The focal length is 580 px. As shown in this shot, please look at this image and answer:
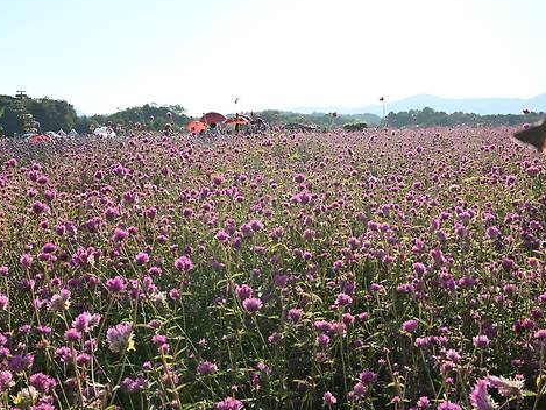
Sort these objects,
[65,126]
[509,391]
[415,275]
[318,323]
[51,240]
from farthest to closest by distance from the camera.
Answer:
1. [65,126]
2. [51,240]
3. [415,275]
4. [318,323]
5. [509,391]

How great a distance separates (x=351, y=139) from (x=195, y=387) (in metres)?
10.0

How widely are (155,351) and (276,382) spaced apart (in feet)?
3.07

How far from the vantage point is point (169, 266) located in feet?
13.4

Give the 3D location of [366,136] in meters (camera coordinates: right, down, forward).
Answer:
(2.07, -1.52, 13.06)

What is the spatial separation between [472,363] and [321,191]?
3.35 m

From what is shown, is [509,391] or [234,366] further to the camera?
[234,366]

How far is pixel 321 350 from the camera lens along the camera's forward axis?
2.83 m

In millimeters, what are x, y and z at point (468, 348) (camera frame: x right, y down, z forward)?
(1045, 770, 3182)

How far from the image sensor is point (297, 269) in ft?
13.4

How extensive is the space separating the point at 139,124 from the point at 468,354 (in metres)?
9.44

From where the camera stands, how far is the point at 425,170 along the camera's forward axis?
24.8ft

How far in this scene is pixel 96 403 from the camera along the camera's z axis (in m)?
1.94

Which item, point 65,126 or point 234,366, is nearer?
point 234,366

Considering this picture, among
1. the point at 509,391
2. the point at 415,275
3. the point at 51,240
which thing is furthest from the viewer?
the point at 51,240

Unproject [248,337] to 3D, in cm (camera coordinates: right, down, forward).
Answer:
(-14, 77, 339)

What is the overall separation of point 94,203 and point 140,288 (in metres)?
2.12

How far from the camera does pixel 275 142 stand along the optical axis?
10.8 meters

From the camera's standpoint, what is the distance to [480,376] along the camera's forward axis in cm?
288

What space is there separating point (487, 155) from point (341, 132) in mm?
7608

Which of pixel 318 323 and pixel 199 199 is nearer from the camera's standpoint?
pixel 318 323

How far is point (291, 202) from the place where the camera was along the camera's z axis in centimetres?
510

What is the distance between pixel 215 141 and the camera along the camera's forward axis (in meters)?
11.4
